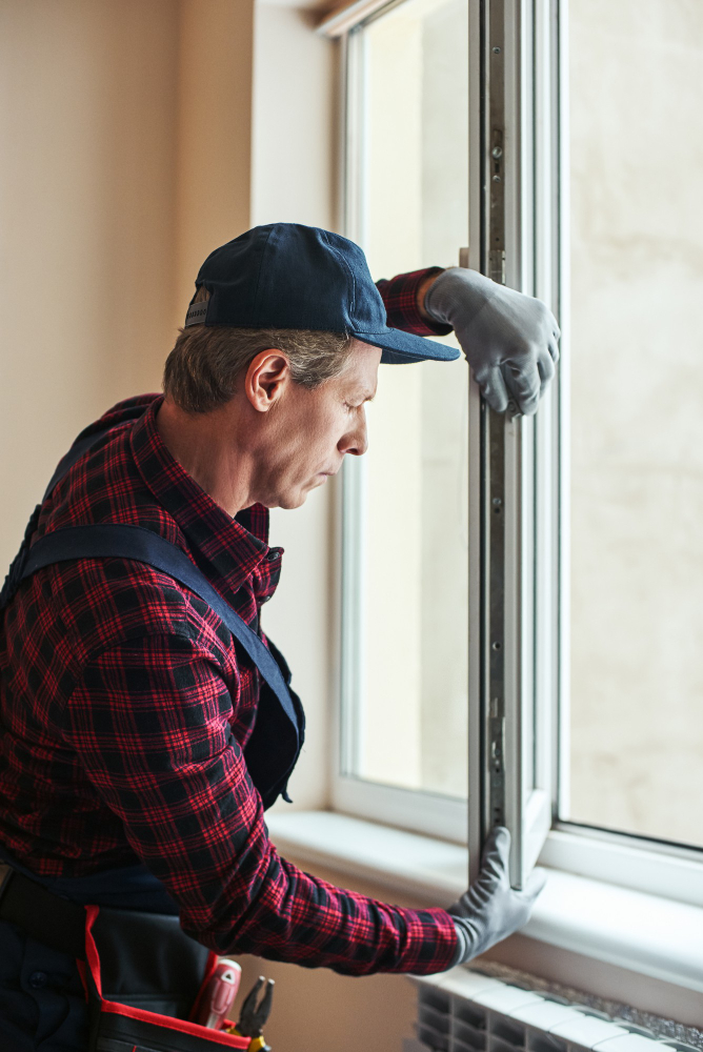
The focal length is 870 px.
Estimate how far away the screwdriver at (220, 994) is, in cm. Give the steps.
Opposite edges: (230, 959), (205, 1027)
Real span across the view ≈ 8.1 cm
Apparent span = √((230 - 205)² + (1027 - 959)²) = 72 px
Distance = focal length · real span / apparent span = 870 · 8.1 / 72 = 97.9 cm
